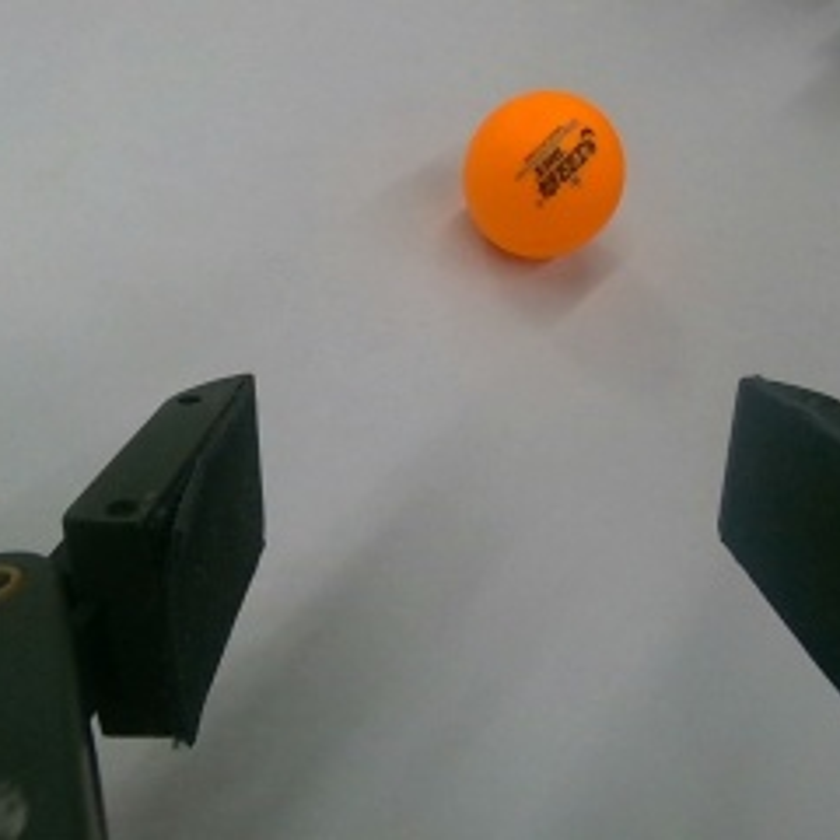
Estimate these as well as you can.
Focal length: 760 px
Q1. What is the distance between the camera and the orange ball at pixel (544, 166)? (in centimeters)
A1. 17.3

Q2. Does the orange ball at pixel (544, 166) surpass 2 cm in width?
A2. Yes

